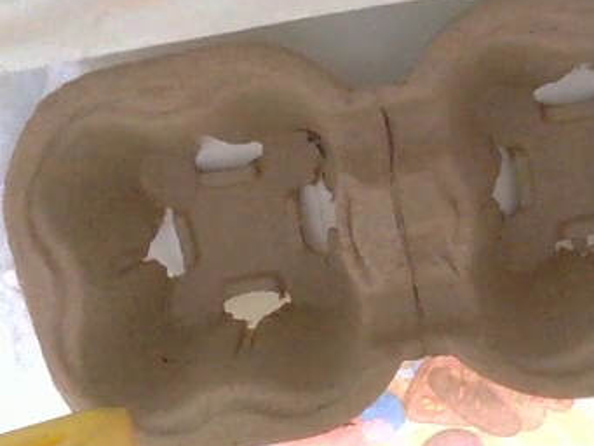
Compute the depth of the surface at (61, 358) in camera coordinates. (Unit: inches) 7.5 inches.
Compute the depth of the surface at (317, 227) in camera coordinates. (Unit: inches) 8.8 inches.
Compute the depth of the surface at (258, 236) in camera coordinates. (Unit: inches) 8.8 inches.
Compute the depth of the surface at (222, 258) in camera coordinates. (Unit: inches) 8.9 inches.
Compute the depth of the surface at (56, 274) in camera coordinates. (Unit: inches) 7.5 inches.
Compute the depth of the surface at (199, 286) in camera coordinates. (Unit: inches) 8.9 inches.
